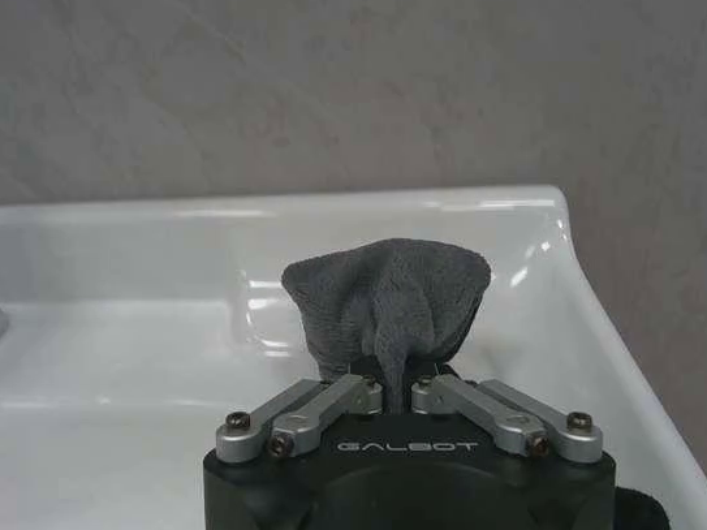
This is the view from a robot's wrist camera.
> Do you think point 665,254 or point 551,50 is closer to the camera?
point 551,50
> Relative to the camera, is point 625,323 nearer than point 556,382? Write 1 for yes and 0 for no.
0
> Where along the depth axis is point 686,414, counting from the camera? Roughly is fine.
450 millimeters
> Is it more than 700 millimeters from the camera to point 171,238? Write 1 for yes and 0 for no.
0
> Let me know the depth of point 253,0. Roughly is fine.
287 millimeters
